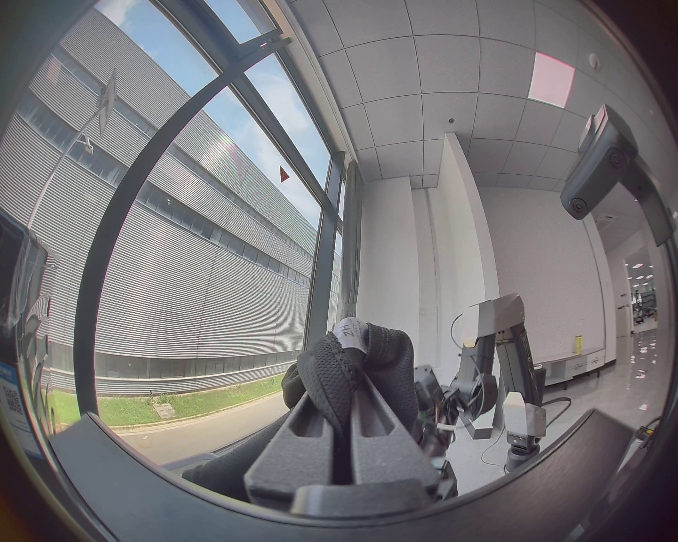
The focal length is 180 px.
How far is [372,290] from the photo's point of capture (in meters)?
1.940

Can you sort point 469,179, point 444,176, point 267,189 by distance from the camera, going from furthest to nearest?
1. point 444,176
2. point 469,179
3. point 267,189

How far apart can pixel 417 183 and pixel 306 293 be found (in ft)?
7.443

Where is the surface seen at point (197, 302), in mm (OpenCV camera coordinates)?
(-567, 129, 636)

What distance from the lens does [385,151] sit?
6.656ft

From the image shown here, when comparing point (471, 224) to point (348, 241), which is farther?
point (348, 241)

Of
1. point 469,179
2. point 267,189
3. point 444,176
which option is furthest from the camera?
point 444,176

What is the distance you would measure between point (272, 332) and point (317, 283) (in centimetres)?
56.1

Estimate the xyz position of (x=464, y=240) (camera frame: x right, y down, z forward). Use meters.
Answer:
(1.218, -0.295, 1.536)

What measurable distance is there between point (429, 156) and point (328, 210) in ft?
5.196

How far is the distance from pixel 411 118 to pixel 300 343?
8.141ft

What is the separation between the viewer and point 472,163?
194.3 cm

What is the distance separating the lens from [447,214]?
6.553 feet

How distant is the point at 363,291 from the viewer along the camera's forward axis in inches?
77.30

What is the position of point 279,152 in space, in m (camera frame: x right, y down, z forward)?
(-0.400, -0.831, 1.116)

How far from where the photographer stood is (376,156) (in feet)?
6.944

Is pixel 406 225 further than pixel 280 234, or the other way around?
pixel 406 225

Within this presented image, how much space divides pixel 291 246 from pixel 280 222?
181 mm

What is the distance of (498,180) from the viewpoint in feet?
6.840

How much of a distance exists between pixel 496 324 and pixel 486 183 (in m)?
3.174

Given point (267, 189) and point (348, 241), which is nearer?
point (267, 189)

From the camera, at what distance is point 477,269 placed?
128.8 cm

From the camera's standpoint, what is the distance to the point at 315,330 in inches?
53.63
